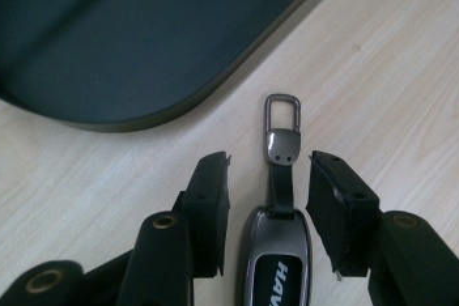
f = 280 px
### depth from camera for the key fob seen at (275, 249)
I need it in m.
0.146 m.

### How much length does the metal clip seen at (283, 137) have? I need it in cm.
4.3 cm.

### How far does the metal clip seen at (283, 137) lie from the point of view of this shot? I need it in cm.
16.1 cm.

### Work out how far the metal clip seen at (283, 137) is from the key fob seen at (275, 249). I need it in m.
0.060 m.

